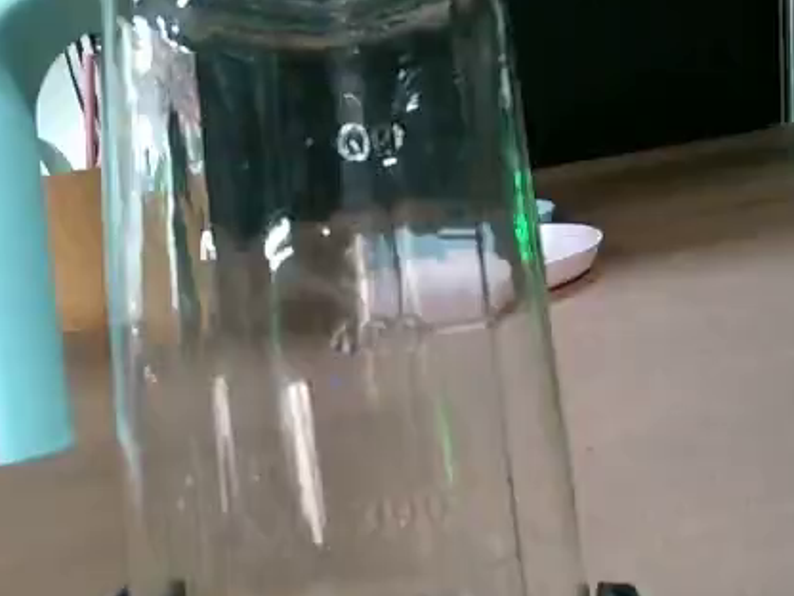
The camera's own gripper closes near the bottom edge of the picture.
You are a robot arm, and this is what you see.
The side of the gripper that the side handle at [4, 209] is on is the left.
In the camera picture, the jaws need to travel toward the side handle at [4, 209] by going up.
